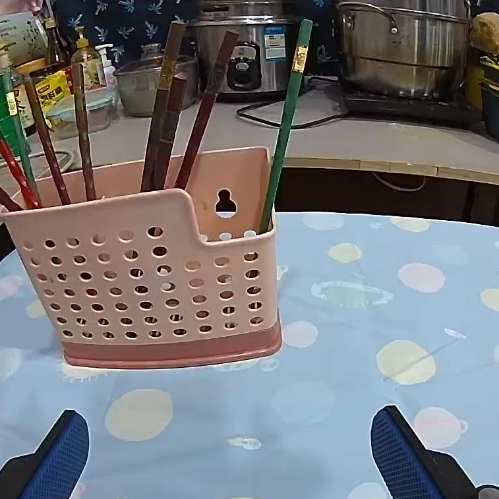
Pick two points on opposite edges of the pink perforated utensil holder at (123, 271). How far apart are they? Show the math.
Real span ≈ 15.9 cm
Edges: (132, 162), (152, 367)
Span in pixels = √((152 - 132)² + (367 - 162)²) = 206 px
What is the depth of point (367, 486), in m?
0.223
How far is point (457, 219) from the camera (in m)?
0.657
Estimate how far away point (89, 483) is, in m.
0.244
